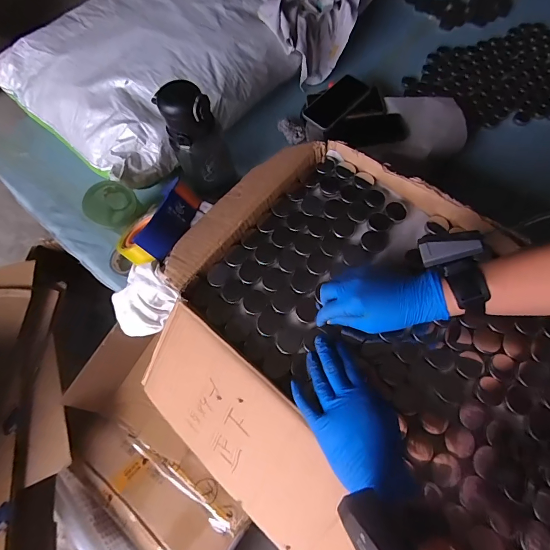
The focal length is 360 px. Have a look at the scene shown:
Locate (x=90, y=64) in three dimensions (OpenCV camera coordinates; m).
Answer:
(-0.374, -0.436, 0.748)

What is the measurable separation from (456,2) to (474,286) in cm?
101.8

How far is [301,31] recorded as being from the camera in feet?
2.482

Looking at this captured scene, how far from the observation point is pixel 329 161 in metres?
0.596

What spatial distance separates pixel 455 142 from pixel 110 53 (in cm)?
74.2

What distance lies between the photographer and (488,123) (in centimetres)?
77.5

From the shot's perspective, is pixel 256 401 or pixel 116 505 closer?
pixel 256 401

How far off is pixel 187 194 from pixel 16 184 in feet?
1.505

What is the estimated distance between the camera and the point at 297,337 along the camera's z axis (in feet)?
1.612

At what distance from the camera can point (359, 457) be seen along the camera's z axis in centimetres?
37.7

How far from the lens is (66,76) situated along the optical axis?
0.752m

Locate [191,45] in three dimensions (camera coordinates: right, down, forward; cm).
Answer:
(-17.2, -48.5, 73.9)

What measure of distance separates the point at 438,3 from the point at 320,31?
44.6 cm

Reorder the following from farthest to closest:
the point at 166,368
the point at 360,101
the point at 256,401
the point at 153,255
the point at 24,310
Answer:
the point at 24,310, the point at 360,101, the point at 153,255, the point at 166,368, the point at 256,401

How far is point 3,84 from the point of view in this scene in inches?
34.05

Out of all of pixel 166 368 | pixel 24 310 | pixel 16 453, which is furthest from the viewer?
pixel 24 310

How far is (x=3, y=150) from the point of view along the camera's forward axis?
90.9 cm

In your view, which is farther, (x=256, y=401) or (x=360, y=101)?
(x=360, y=101)

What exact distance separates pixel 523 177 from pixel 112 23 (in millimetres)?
1014

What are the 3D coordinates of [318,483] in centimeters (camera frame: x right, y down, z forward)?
(5.2, 23.1, 43.1)

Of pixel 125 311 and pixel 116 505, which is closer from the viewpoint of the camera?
pixel 125 311

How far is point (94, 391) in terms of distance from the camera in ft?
2.928

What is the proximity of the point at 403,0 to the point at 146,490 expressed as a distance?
143.8 cm
